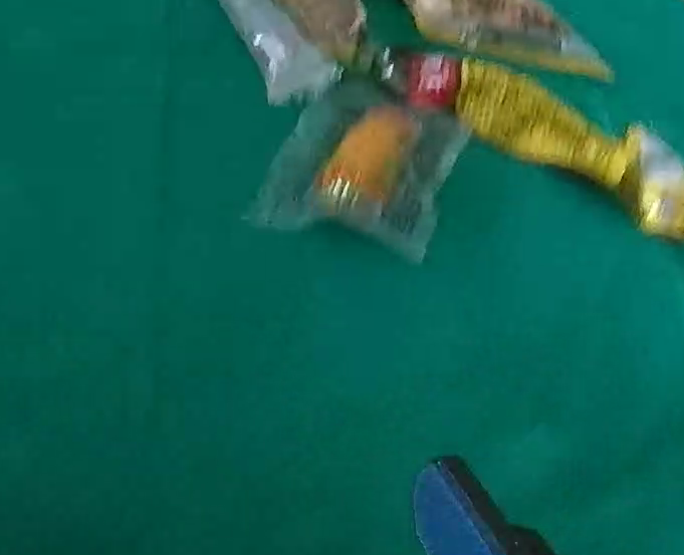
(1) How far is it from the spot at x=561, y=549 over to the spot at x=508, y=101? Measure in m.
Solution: Approximately 0.194 m
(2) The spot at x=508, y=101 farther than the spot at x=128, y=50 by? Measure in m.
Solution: Approximately 0.042 m
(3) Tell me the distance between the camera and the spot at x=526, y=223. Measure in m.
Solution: Approximately 0.239 m
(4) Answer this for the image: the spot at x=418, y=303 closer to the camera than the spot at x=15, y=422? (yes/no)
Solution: No
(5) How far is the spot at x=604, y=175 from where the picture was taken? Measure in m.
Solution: Approximately 0.270 m
